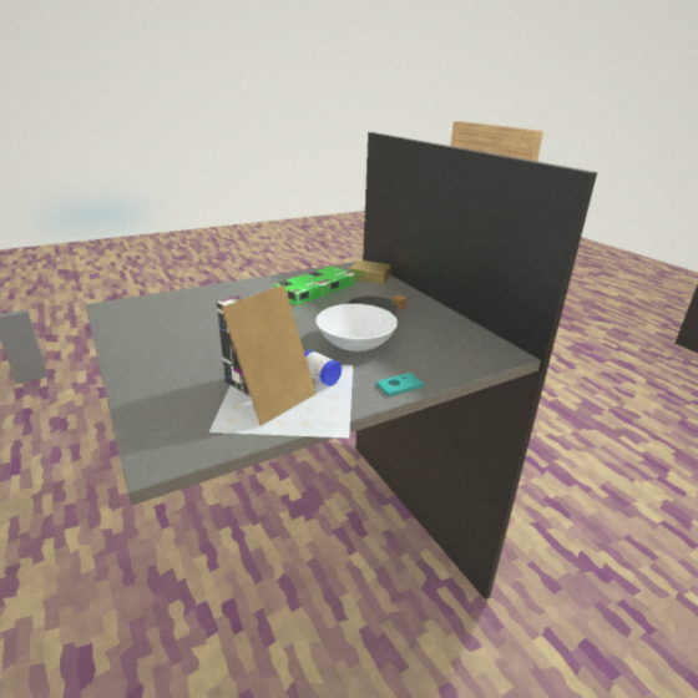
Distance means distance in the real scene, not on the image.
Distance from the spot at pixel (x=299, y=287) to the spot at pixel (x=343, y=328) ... 25.0 centimetres
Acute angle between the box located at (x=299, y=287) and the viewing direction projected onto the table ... 43°
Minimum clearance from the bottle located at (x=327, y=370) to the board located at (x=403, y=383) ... 7.4 centimetres
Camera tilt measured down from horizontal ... 29°
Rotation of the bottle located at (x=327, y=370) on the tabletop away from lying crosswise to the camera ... 40°
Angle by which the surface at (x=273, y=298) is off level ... 68°
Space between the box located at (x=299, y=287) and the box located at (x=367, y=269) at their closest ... 2.1 centimetres
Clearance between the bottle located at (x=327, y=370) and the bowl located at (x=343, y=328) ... 6.4 centimetres
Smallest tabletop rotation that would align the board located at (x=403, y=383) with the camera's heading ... 62°
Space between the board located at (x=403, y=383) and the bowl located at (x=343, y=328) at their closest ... 10.2 centimetres
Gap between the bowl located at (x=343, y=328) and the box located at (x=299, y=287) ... 17.5 centimetres
